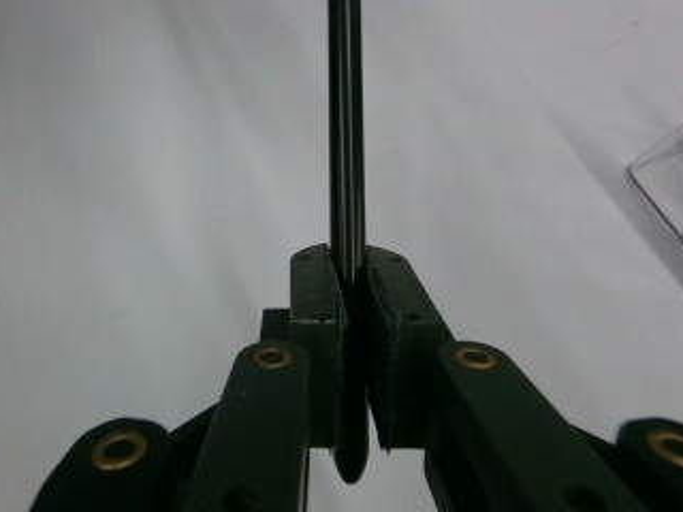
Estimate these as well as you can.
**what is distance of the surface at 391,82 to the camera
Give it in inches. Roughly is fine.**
approx. 9 in

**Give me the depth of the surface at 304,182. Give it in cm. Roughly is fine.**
approx. 19 cm

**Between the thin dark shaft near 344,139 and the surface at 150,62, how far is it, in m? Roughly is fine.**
approx. 0.16 m

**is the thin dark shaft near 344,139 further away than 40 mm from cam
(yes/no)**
yes

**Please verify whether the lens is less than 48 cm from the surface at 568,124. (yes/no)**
yes

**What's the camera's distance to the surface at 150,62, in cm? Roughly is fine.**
approx. 20 cm

